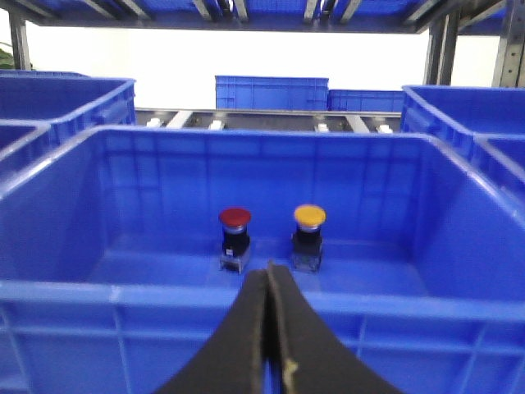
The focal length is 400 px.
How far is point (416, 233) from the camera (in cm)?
52.0
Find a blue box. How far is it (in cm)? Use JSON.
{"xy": [341, 100], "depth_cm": 192.2}
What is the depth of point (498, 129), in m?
0.835
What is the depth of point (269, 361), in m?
0.098
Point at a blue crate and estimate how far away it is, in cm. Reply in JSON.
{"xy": [238, 92], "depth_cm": 156.8}
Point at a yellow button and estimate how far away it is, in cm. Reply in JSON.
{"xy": [308, 215], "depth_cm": 48.5}
